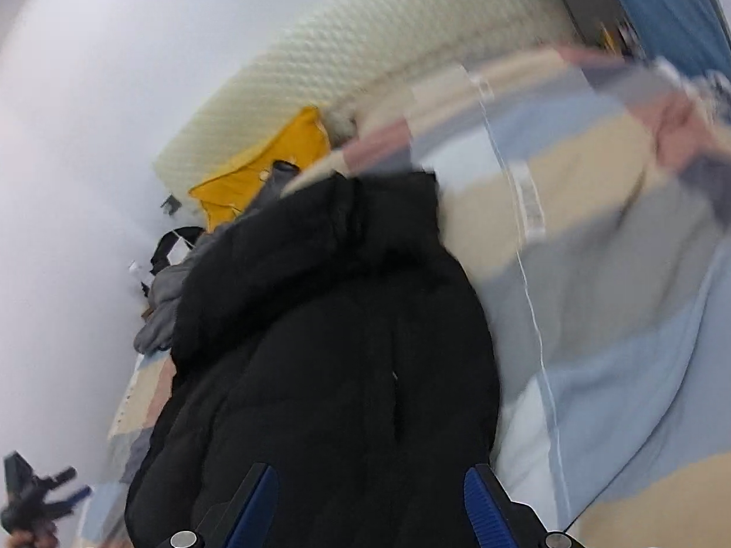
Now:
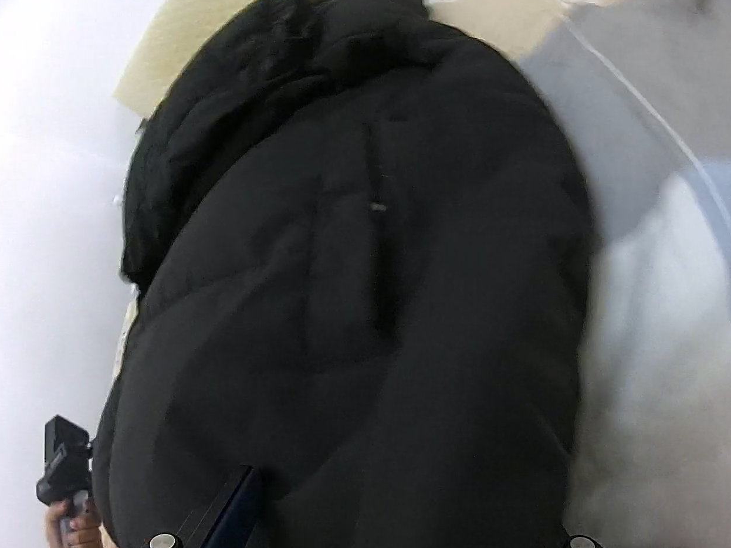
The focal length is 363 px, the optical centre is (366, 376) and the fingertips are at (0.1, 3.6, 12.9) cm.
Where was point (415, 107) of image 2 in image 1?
[422, 314]
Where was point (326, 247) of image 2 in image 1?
[370, 394]
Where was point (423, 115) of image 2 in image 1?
[426, 322]
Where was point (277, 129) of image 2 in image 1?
[327, 292]
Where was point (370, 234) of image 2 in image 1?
[393, 391]
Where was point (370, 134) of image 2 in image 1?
[394, 325]
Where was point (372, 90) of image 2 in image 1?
[393, 285]
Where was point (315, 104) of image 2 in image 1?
[354, 282]
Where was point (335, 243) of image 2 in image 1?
[375, 393]
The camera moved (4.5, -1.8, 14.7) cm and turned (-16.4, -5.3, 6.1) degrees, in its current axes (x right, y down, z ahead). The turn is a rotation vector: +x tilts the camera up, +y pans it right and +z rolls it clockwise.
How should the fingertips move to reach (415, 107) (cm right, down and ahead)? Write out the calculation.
Same point in image 1: (422, 314)
Lens distortion: too large to triangulate
Estimated depth ≈ 14.2 cm
Right of the camera ≈ 2.4 cm
Down from the camera ≈ -13.3 cm
Offset = (right, down, depth) − fingertips = (2.4, -13.3, 14.2) − (0.1, 3.6, 12.9) = (2.3, -16.9, 1.3) cm
Between the fingers? no
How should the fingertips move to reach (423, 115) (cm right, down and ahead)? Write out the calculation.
Same point in image 1: (426, 322)
Lens distortion: too large to triangulate
Estimated depth ≈ 13.4 cm
Right of the camera ≈ 2.6 cm
Down from the camera ≈ -12.0 cm
Offset = (right, down, depth) − fingertips = (2.6, -12.0, 13.4) − (0.1, 3.6, 12.9) = (2.5, -15.6, 0.5) cm
Between the fingers? no
